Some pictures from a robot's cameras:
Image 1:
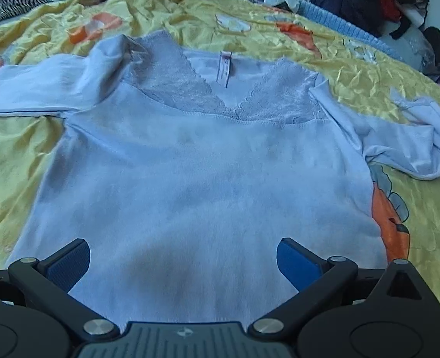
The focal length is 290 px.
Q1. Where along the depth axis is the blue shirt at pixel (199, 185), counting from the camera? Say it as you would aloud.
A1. twenty-three centimetres

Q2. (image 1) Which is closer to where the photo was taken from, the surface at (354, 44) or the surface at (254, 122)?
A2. the surface at (254, 122)

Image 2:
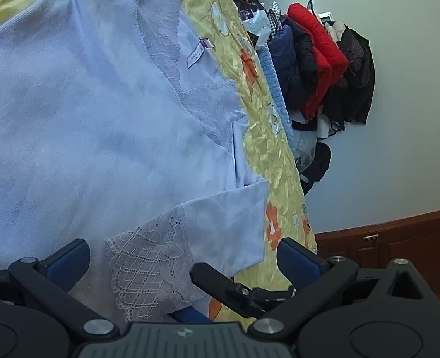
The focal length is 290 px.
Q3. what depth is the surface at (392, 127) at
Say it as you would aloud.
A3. one hundred ninety-eight centimetres

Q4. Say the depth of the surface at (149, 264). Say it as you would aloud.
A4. twenty centimetres

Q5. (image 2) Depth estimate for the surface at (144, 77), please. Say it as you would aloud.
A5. twenty-three centimetres

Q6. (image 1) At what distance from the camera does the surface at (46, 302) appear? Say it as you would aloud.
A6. six centimetres

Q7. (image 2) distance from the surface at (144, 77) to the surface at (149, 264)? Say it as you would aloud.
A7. fifteen centimetres

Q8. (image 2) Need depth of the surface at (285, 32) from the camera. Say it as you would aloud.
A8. one hundred forty-six centimetres

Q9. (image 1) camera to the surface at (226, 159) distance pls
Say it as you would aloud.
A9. twenty-five centimetres

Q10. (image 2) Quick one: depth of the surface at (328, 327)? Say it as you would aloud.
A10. six centimetres

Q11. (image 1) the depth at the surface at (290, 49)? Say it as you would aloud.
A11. forty-four centimetres

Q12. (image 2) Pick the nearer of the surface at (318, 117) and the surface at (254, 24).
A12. the surface at (254, 24)

